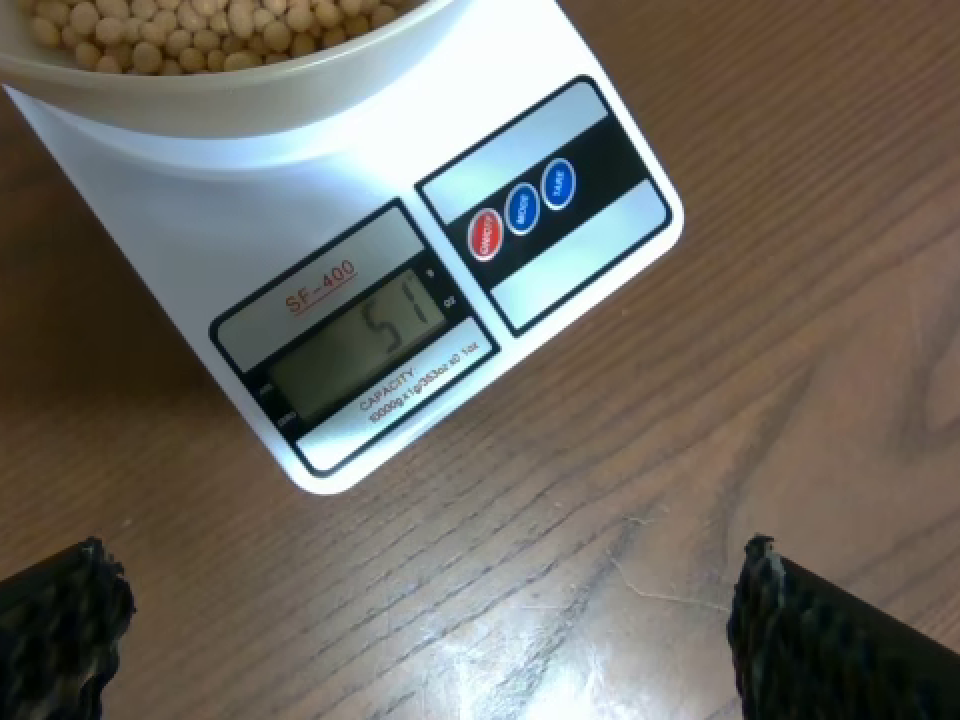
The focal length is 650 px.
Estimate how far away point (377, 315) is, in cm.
19.3
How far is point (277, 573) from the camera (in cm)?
19.9
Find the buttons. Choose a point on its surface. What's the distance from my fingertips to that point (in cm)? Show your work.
Where the fingertips would meet: at (427, 591), depth ≈ 9.5 cm
Buttons: at (521, 207), depth ≈ 20.3 cm
Ahead = object depth − fingertip depth = 20.3 − 9.5 = 10.8 cm
Right of the fingertips ≈ 2.8 cm
Down from the fingertips ≈ -8.2 cm
Straight-line distance = √(ahead² + right² + down²) = √(10.8² + 2.8² + (-8.2)²) = 13.8 cm
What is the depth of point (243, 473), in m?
0.200
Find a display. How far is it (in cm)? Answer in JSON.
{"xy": [373, 347], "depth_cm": 19.3}
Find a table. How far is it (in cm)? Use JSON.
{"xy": [791, 403], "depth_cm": 23.0}
